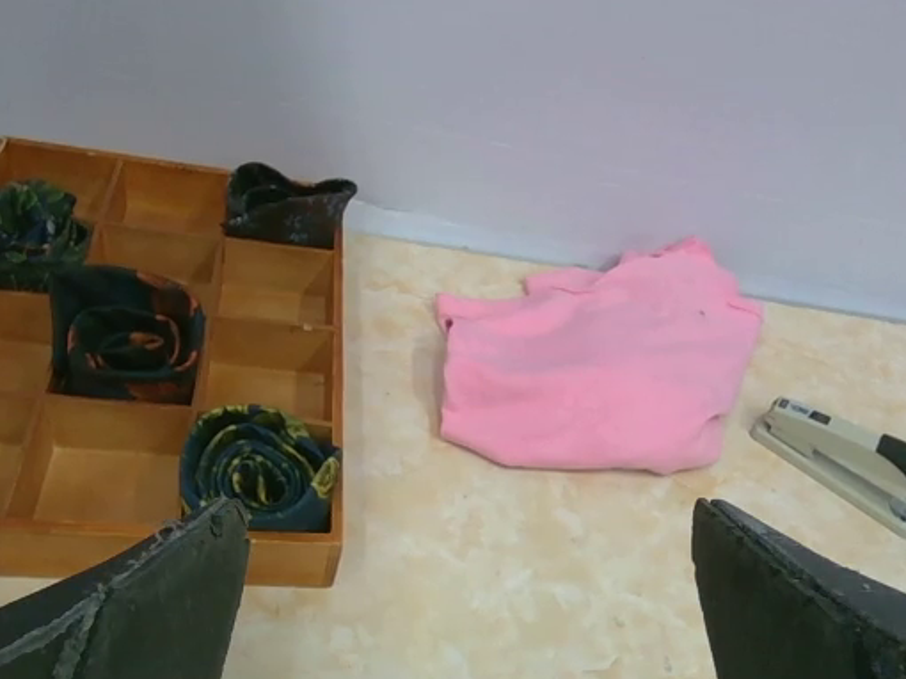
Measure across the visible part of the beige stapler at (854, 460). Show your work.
Actual span ≈ 5.6 cm
Endpoints: (834, 491), (873, 432)
Apparent span = √((873 − 834)² + (491 − 432)²) = 71 px
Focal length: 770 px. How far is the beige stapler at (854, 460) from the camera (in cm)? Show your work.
Distance from the camera = focal length × actual span / apparent span = 770 × 5.6 / 71 = 60.7 cm
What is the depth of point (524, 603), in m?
0.478
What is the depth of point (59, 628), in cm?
8.5
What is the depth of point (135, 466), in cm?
45.8
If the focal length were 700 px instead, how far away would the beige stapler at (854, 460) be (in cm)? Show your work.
Distance from the camera = focal length × actual span / apparent span = 700 × 5.6 / 71 = 55.2 cm
